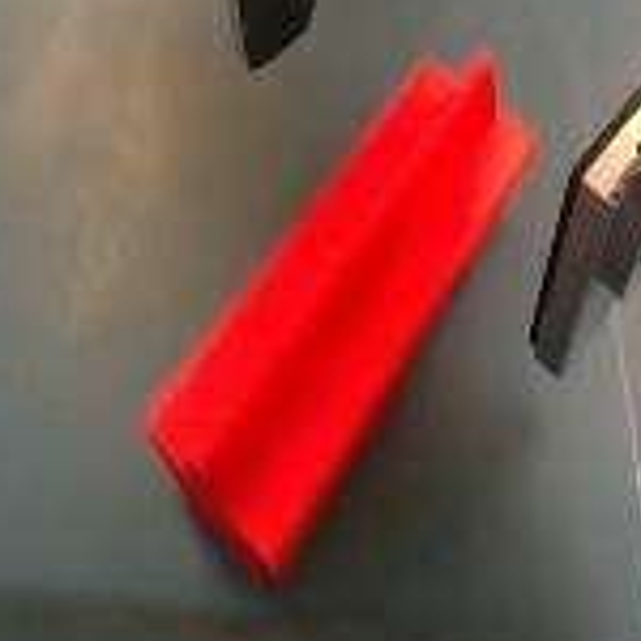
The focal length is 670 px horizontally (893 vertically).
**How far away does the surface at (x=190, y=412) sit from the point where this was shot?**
Around 13.2 cm.

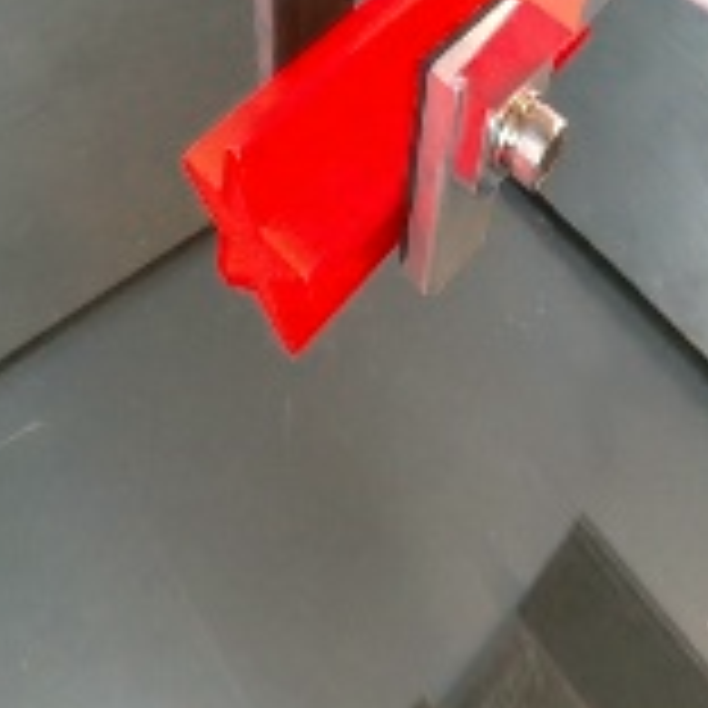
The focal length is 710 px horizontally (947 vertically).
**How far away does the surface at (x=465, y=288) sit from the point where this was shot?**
Around 37.6 cm.

